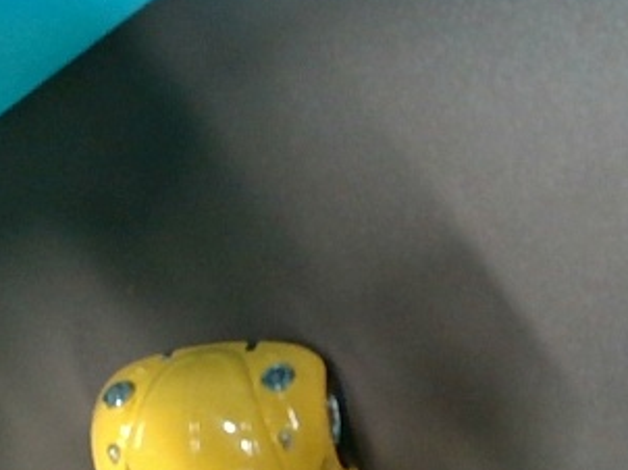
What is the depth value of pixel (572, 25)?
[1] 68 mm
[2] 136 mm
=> 2
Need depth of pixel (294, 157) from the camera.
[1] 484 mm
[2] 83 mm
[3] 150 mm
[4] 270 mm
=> 3
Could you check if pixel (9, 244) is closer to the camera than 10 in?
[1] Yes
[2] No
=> 1
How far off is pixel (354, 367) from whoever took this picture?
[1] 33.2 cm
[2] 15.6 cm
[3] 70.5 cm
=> 2
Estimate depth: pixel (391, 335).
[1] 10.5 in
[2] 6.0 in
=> 2
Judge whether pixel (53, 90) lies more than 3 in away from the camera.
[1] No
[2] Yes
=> 2
